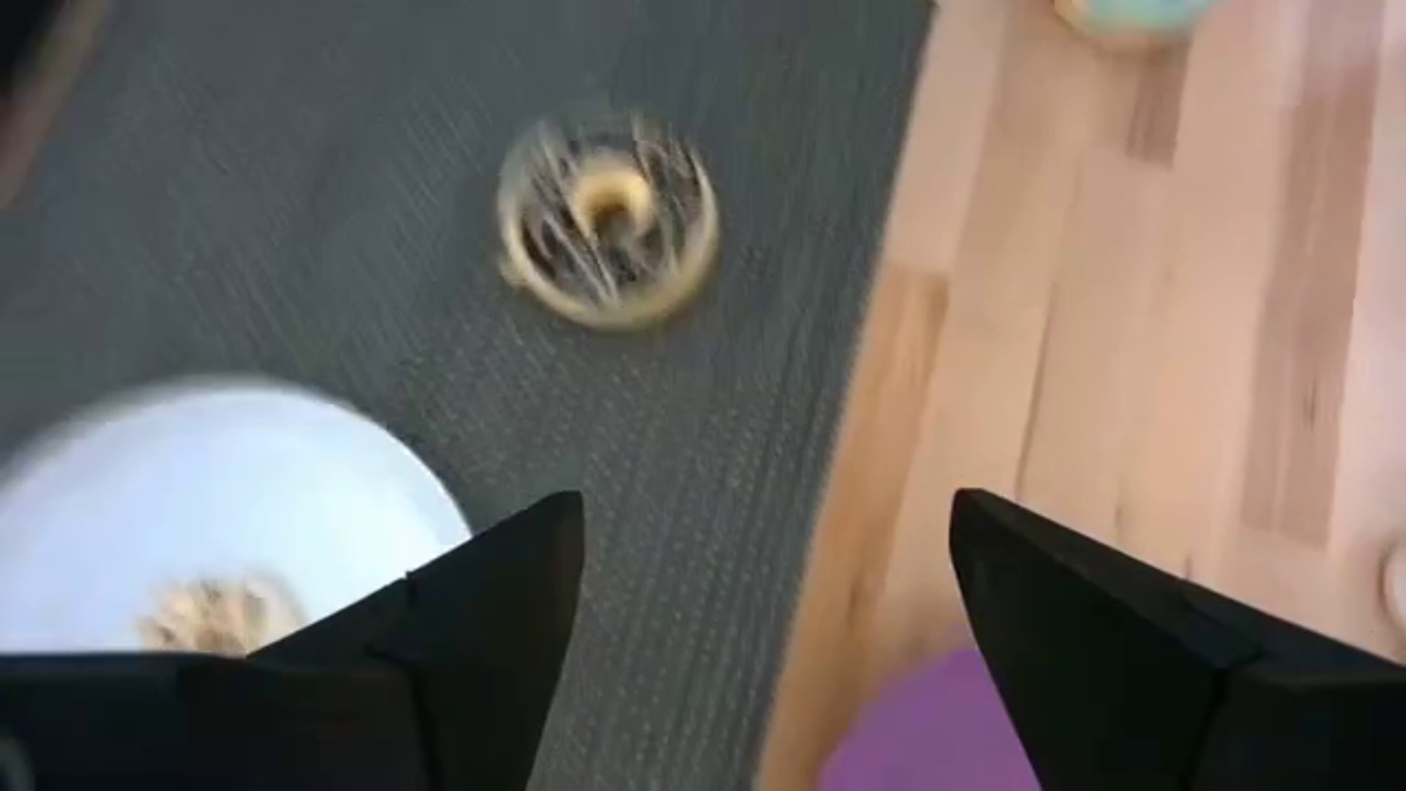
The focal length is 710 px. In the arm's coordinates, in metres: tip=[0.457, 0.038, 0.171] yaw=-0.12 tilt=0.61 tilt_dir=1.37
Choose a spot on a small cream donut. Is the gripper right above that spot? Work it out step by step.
Small cream donut: at (220, 611)
Spot straight below the gripper: (713, 567)
Error right in the image ~ -0.163 m
Error up in the image ~ -0.015 m
Image right, in the arm's axes = (cos(yaw), sin(yaw)) = (cos(-0.12), sin(-0.12)) = (0.993, -0.120)
Image up, in the arm's axes = (-sin(yaw), cos(yaw)) = (0.120, 0.993)
Move = error right * image right + error up * image up = -0.163 * (0.993, -0.120) + (-0.015) * (0.120, 0.993) = (-0.164, 0.005) m
Goal = tip + move = (0.457, 0.038) + (-0.164, 0.005) = (0.293, 0.043) m
Distance to move = sqrt((-0.164)**2 + 0.005**2) = 0.164 m
Lined up (within 0.02 m)? 0.164 >= 0.02, so no
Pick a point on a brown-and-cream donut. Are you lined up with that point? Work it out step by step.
Brown-and-cream donut: at (609, 214)
Spot straight below the gripper: (713, 567)
Error right in the image ~ -0.038 m
Error up in the image ~ 0.122 m
Image right, in the arm's axes = (cos(yaw), sin(yaw)) = (cos(-0.12), sin(-0.12)) = (0.993, -0.120)
Image up, in the arm's axes = (-sin(yaw), cos(yaw)) = (0.120, 0.993)
Move = error right * image right + error up * image up = -0.038 * (0.993, -0.120) + 0.122 * (0.120, 0.993) = (-0.023, 0.126) m
Goal = tip + move = (0.457, 0.038) + (-0.023, 0.126) = (0.434, 0.164) m
Distance to move = sqrt((-0.023)**2 + 0.126**2) = 0.128 m
Lined up (within 0.02 m)? 0.128 >= 0.02, so no
